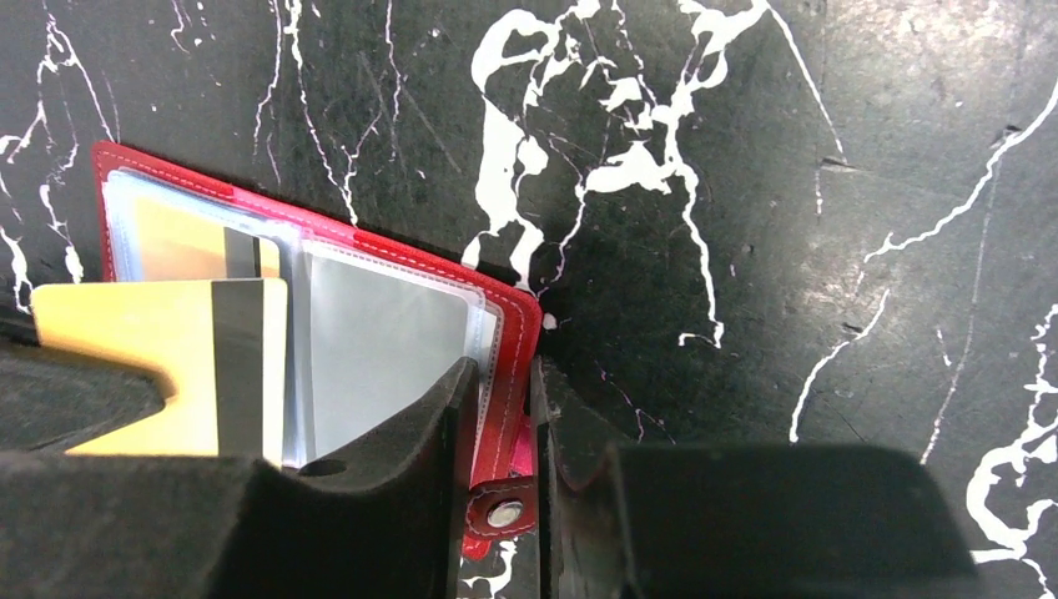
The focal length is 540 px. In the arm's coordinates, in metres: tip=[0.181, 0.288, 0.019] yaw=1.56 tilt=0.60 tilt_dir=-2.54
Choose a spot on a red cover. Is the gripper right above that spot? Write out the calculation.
Red cover: pixel (115, 156)
Going straight down, the gripper lands at: (501, 369)
Gap right in the image ~ -0.134 m
Gap up in the image ~ 0.052 m
Image right, in the arm's axes = (cos(yaw), sin(yaw)) = (cos(1.56), sin(1.56)) = (0.011, 1.000)
Image up, in the arm's axes = (-sin(yaw), cos(yaw)) = (-1.000, 0.011)
Move = gap right * image right + gap up * image up = -0.134 * (0.011, 1.000) + 0.052 * (-1.000, 0.011) = (-0.053, -0.133) m
Goal = tip + move = (0.181, 0.288) + (-0.053, -0.133) = (0.128, 0.155) m
Distance to move = sqrt((-0.053)**2 + (-0.133)**2) = 0.143 m
Lined up (within 0.02 m)? 0.143 >= 0.02, so no
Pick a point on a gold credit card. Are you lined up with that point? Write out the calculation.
Gold credit card: pixel (192, 330)
Going straight down, the gripper lands at: (501, 369)
Gap right in the image ~ -0.084 m
Gap up in the image ~ 0.009 m
Image right, in the arm's axes = (cos(yaw), sin(yaw)) = (cos(1.56), sin(1.56)) = (0.011, 1.000)
Image up, in the arm's axes = (-sin(yaw), cos(yaw)) = (-1.000, 0.011)
Move = gap right * image right + gap up * image up = -0.084 * (0.011, 1.000) + 0.009 * (-1.000, 0.011) = (-0.010, -0.084) m
Goal = tip + move = (0.181, 0.288) + (-0.010, -0.084) = (0.171, 0.204) m
Distance to move = sqrt((-0.010)**2 + (-0.084)**2) = 0.085 m
Lined up (within 0.02 m)? 0.085 >= 0.02, so no
